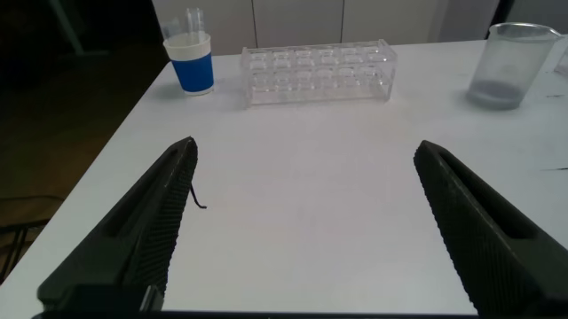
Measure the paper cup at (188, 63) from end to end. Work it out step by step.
Real size: about 10.2 cm
Endpoints: (186, 33), (191, 94)
Apparent size = sqrt((191 - 186)^2 + (94 - 33)^2) = 61 px
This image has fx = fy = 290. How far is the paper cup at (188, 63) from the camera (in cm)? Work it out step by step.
Depth = focal length * real size / apparent size = 290 * 10.2 / 61 = 48.5 cm
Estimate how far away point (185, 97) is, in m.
0.517
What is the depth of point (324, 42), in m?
1.354
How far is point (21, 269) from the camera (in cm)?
27.2
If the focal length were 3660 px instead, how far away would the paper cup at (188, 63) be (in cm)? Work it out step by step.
Depth = focal length * real size / apparent size = 3660 * 10.2 / 61 = 612.0 cm
